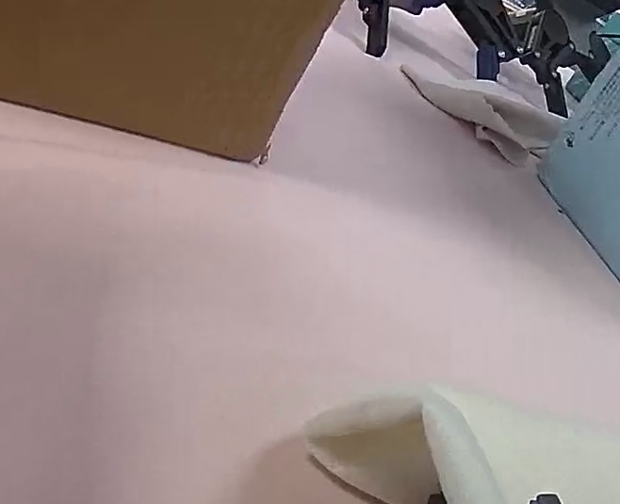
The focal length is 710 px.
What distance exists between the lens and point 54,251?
0.618 feet

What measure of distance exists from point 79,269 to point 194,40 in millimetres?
94

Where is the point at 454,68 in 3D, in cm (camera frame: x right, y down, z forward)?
(11.9, -16.1, 59.1)

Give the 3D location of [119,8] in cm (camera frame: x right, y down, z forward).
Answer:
(-6.7, -8.2, 22.4)

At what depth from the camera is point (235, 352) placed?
18.8cm

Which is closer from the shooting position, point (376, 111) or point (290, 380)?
point (290, 380)

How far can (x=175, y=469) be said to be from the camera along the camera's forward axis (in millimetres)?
148

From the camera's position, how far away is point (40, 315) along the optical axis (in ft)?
0.549

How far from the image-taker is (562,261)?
0.348 meters

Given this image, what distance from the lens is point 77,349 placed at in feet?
0.539

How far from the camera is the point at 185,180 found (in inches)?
9.74

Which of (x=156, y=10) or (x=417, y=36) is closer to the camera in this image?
(x=156, y=10)

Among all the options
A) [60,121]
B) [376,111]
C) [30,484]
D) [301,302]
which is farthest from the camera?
[376,111]

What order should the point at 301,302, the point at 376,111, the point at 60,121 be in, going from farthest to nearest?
the point at 376,111, the point at 60,121, the point at 301,302

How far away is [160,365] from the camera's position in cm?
17.2

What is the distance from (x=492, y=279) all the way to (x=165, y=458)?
0.599ft

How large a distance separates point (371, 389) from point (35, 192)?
0.118 m

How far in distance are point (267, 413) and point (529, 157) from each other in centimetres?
36.0

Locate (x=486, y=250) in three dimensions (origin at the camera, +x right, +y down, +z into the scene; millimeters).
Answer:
(80, -1, 314)

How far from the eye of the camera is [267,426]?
6.69 inches

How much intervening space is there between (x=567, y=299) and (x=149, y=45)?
21.5 centimetres

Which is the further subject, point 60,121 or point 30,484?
point 60,121

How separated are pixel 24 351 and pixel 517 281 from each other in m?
0.219
